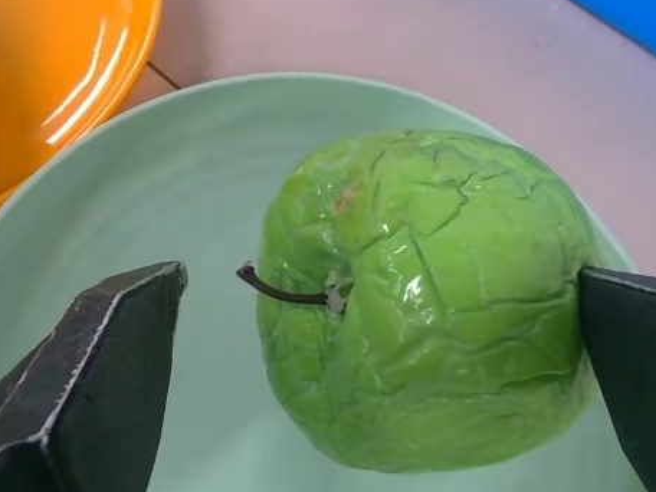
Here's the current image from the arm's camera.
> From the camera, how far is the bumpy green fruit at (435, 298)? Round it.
3 inches
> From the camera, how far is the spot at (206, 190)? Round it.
7 inches
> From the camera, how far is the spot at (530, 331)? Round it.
3 inches
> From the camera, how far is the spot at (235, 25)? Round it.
9 inches
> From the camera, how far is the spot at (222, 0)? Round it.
9 inches
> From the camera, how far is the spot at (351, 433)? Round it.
4 inches
